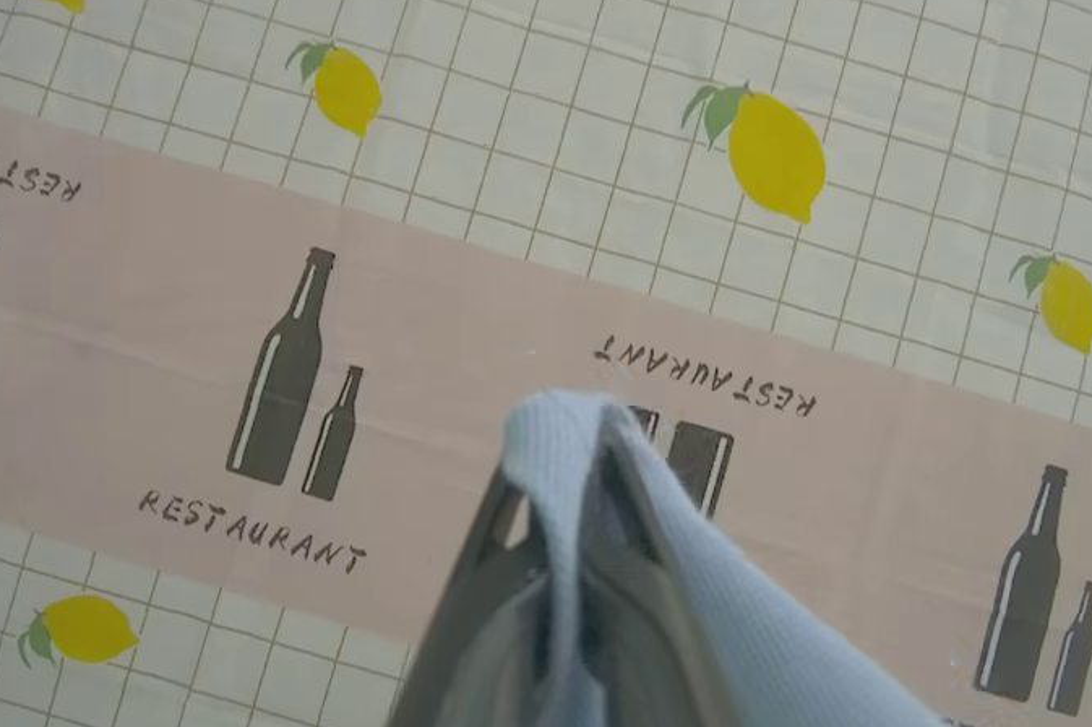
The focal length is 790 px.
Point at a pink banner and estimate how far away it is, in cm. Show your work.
Pixel: (185, 364)
Opposite edges: (332, 617), (443, 239)
Apparent size = sqrt((443 - 332)^2 + (617 - 239)^2) = 394 px
Real size ≈ 29.8 cm
Depth = focal length * real size / apparent size = 790 * 29.8 / 394 = 59.8 cm
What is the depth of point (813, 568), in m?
0.605
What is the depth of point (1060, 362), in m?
0.620
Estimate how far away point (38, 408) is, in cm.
58.9
